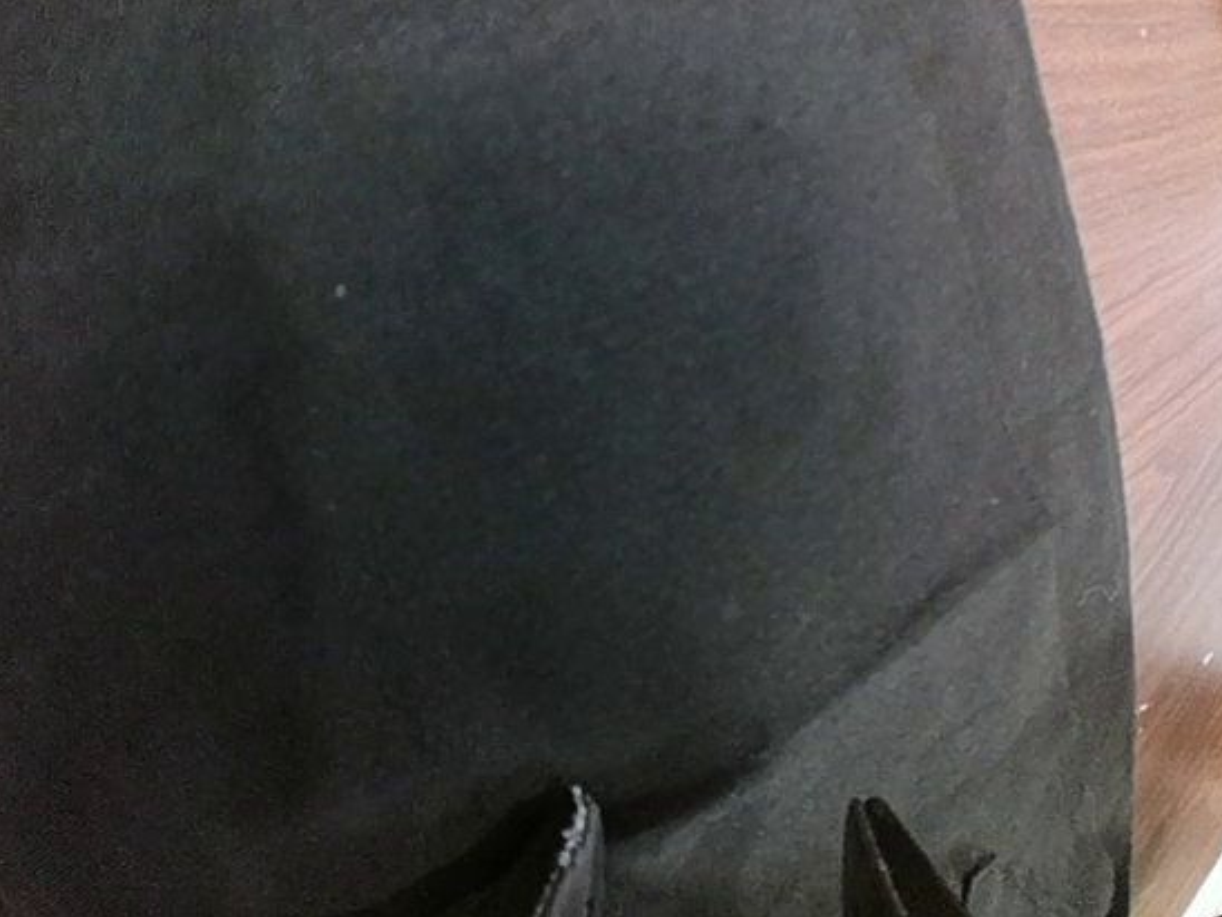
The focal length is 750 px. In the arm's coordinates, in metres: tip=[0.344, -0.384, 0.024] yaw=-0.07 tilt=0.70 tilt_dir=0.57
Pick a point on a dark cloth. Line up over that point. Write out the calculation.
Dark cloth: pixel (545, 349)
Going straight down, the gripper lands at: (663, 789)
Gap right in the image ≈ -0.018 m
Gap up in the image ≈ 0.065 m
Image right, in the arm's axes = (cos(yaw), sin(yaw)) = (cos(-0.07), sin(-0.07)) = (0.998, -0.070)
Image up, in the arm's axes = (-sin(yaw), cos(yaw)) = (0.070, 0.998)
Move = gap right · image right + gap up · image up = -0.018 · (0.998, -0.070) + 0.065 · (0.070, 0.998) = (-0.013, 0.066) m
Goal = tip + move = (0.344, -0.384) + (-0.013, 0.066) = (0.331, -0.318) m
Length of the move = √((-0.013)² + 0.066²) = 0.067 m
Already lined up (within 0.02 m)? 0.067 ≥ 0.02, so no
